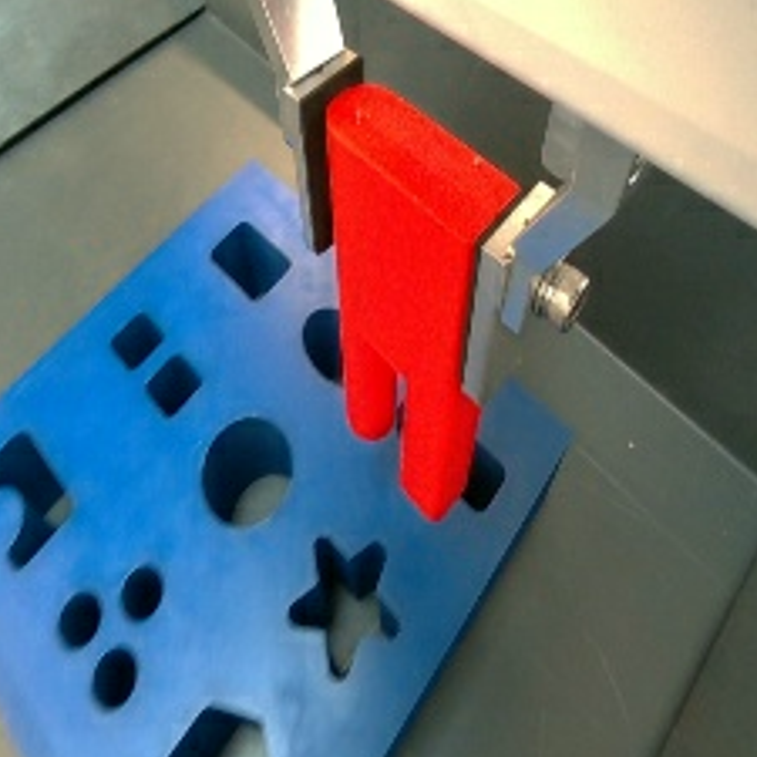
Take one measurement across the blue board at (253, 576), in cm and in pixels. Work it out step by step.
True size ≈ 22.9 cm
Endpoints: (24, 381), (411, 711)
Size in pixels = √((411 − 24)² + (711 − 381)²) = 509 px
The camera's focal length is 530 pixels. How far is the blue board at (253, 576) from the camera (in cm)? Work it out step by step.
Distance = focal length × true size / size in pixels = 530 × 22.9 / 509 = 23.8 cm
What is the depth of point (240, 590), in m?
0.224
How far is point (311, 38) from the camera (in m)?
0.127
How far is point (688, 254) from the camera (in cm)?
26.4
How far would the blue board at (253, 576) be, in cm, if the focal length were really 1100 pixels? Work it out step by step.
Distance = focal length × true size / size in pixels = 1100 × 22.9 / 509 = 49.5 cm
